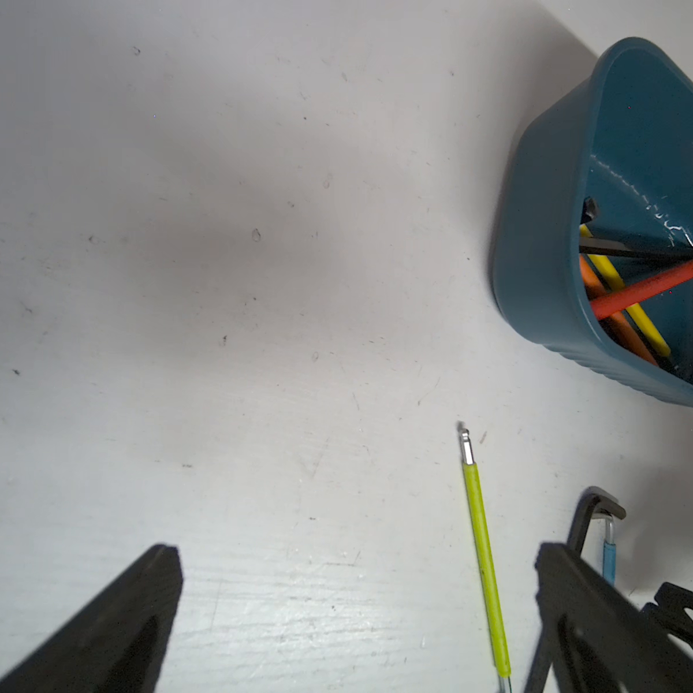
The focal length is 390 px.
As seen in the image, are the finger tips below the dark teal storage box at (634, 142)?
yes

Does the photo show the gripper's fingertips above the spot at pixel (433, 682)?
yes

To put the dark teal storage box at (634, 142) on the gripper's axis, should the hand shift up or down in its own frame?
up

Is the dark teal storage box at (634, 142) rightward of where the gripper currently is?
yes

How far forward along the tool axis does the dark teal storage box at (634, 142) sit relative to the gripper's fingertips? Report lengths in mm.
218 mm

